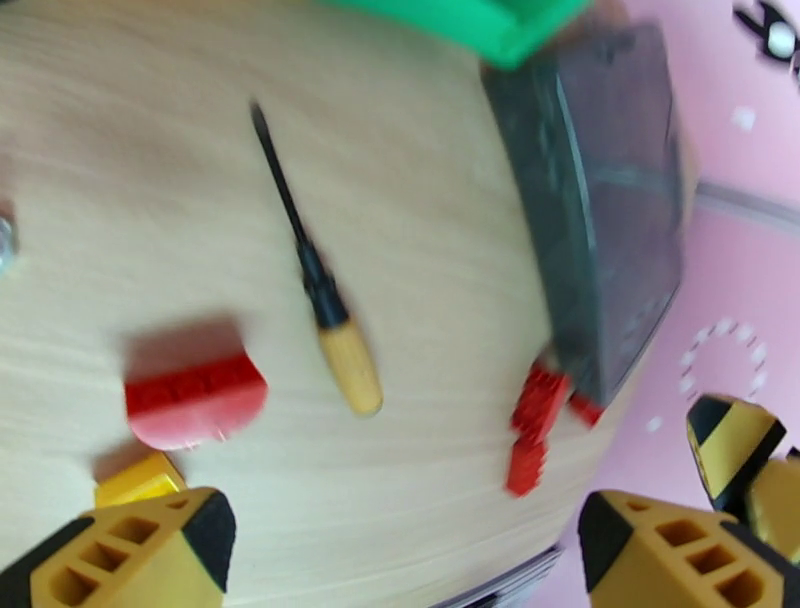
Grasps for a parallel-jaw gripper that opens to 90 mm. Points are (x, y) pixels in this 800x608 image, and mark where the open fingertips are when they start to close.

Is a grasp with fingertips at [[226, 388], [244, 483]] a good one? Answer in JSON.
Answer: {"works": false, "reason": "finger_hits_object"}

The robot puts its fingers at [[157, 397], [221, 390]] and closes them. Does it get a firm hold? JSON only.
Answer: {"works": false, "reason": "too_narrow"}

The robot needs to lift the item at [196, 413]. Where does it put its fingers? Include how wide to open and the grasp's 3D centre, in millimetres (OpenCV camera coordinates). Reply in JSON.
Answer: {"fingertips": [[186, 331], [201, 447]], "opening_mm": 60, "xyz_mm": [-94, 37, 169]}

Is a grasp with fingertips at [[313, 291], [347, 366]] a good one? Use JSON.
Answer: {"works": false, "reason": "too_narrow"}

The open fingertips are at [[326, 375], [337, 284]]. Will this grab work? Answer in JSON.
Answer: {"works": false, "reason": "too_narrow"}

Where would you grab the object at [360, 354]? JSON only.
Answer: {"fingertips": [[283, 310], [349, 273]]}

